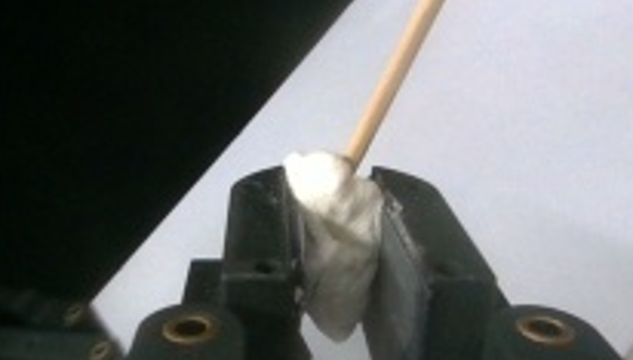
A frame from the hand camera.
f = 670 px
(1) Less than 30 centimeters from the camera: is that where the point at x=348, y=26 is? (yes/no)
Solution: No.
(2) I'd like to know which is nearer the camera: the point at x=302, y=90 or the point at x=357, y=260.
Solution: point at x=357, y=260
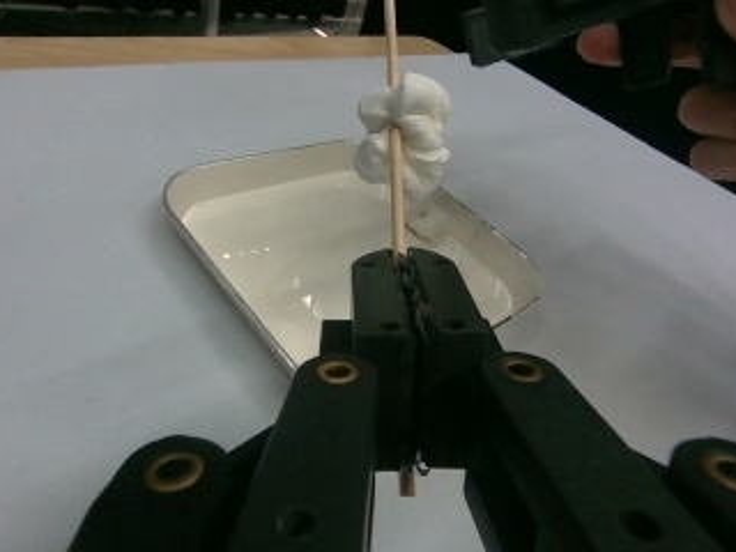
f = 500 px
(3) Less than 50 centimeters from the camera: is that where the point at x=19, y=125 is? (yes/no)
Solution: Yes.
(4) I'd like to know which is nearer the camera: the point at x=325, y=196 or the point at x=90, y=60.
Solution: point at x=325, y=196
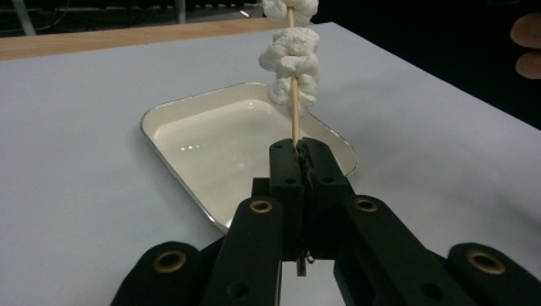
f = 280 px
(5) Less than 6 centimeters from the camera: is that where the point at x=281, y=54 is? (yes/no)
Solution: No.
(6) I'd like to know which is nearer the camera: the point at x=477, y=175 or the point at x=207, y=31.
Solution: point at x=477, y=175
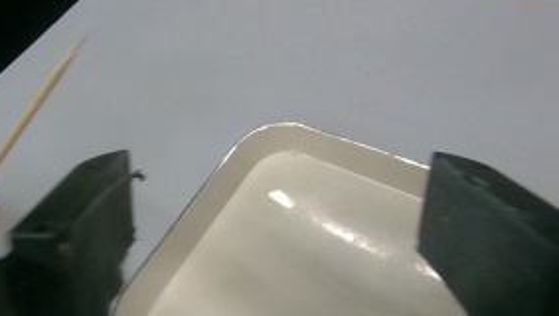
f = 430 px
(7) Less than 40 centimeters from the camera: is that where the point at x=556, y=4 is? (yes/no)
Solution: Yes.
(8) I'd like to know which is nearer the camera: the point at x=93, y=265 or the point at x=413, y=139.
Solution: point at x=93, y=265
